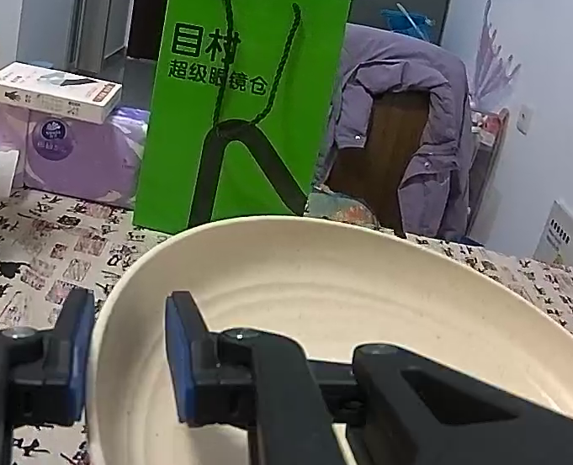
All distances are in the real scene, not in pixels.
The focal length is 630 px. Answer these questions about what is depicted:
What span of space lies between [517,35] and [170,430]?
2266 millimetres

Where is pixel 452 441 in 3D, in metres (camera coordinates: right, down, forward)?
(0.021, 0.025, 0.072)

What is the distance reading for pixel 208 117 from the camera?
23.31 inches

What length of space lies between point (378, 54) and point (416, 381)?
1237mm

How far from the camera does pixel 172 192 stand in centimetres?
62.2

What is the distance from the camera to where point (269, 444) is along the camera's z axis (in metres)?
0.071

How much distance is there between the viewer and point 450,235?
1378 mm

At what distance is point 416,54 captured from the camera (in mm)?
1260

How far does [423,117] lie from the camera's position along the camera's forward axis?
1.266 meters

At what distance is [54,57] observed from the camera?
3.158 metres

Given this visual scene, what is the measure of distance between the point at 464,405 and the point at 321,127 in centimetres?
52.7

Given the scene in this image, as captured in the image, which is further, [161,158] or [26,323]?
[161,158]

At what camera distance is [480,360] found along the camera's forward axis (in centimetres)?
21.6

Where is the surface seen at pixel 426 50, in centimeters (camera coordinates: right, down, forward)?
(30.6, -37.0, 127.1)

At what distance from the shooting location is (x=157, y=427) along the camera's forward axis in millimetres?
141

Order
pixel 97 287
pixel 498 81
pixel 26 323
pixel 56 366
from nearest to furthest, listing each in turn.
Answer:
pixel 56 366, pixel 26 323, pixel 97 287, pixel 498 81

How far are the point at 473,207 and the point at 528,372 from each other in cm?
211.1

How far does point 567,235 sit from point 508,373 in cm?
150.7

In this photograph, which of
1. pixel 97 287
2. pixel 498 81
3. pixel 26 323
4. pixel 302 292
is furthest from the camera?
pixel 498 81

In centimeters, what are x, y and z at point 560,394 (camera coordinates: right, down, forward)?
(10.1, 6.0, 20.8)

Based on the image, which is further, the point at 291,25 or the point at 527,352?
the point at 291,25

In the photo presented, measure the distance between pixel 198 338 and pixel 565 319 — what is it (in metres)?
0.658

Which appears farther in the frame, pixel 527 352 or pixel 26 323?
pixel 26 323
